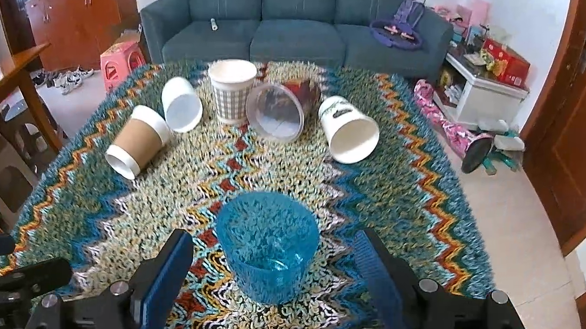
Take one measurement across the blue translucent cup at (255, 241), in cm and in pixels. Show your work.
Actual span ≈ 6.5 cm
Endpoints: (216, 226), (310, 263)
Apparent span = √((310 − 216)² + (263 − 226)²) = 101 px
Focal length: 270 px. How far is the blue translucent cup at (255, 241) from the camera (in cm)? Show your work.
Distance from the camera = focal length × actual span ÷ apparent span = 270 × 6.5 ÷ 101 = 17.4 cm
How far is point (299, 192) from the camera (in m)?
0.321
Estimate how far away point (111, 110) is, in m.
0.455
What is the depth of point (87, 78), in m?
2.049
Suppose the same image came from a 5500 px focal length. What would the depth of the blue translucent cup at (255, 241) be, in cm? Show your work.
Distance from the camera = focal length × actual span ÷ apparent span = 5500 × 6.5 ÷ 101 = 354.0 cm
